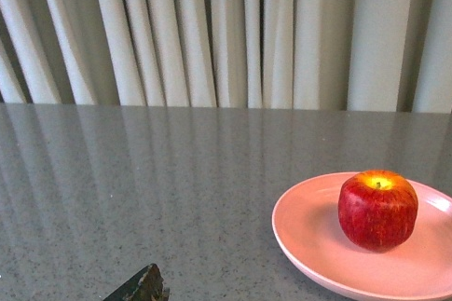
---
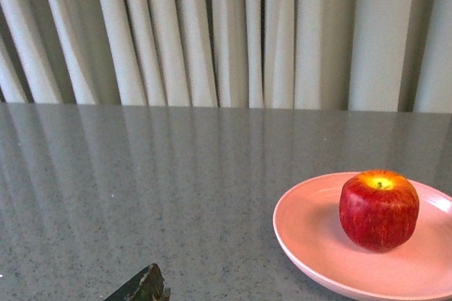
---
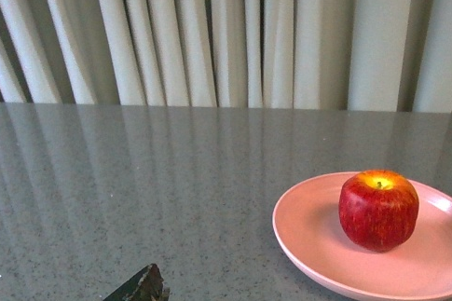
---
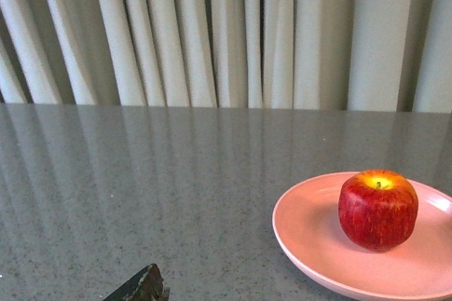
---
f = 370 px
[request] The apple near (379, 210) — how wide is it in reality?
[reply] 0.068 metres.
